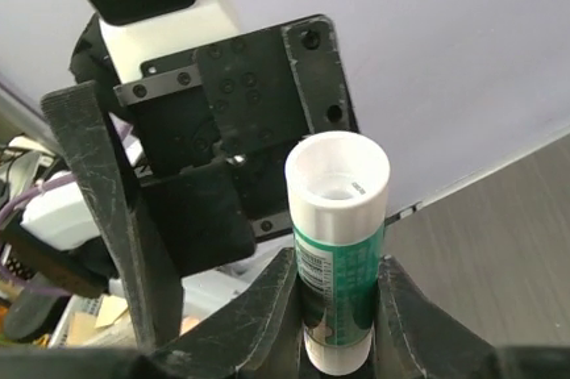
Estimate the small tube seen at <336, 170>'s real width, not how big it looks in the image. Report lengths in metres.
0.018 m
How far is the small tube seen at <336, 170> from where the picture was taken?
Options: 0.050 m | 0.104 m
0.104 m
